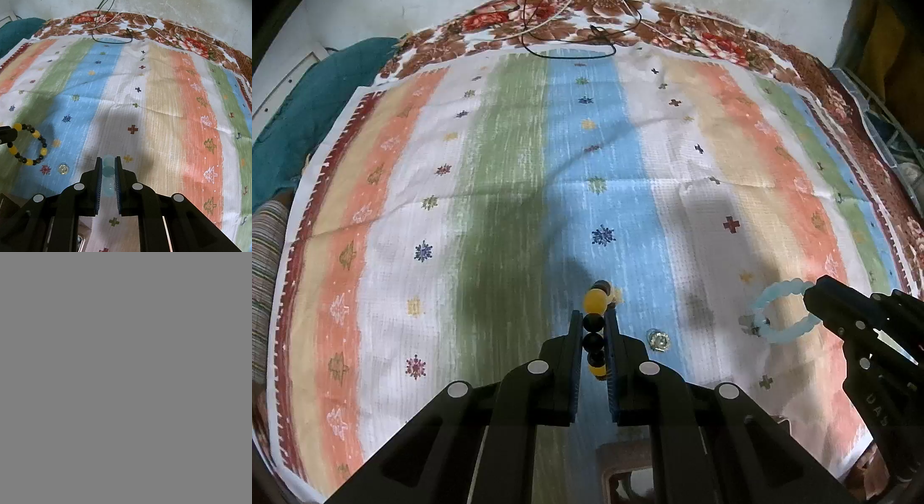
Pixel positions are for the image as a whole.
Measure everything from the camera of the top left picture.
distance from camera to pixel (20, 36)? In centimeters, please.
I'd say 47 centimeters.
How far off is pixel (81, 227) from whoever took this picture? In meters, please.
Maybe 0.16 meters.
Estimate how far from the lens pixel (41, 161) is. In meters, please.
0.21 meters from the camera.
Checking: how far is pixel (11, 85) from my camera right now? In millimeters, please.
Roughly 310 millimeters from the viewpoint.
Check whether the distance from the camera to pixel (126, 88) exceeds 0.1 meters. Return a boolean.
True
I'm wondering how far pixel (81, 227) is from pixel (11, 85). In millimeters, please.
About 471 millimeters apart.
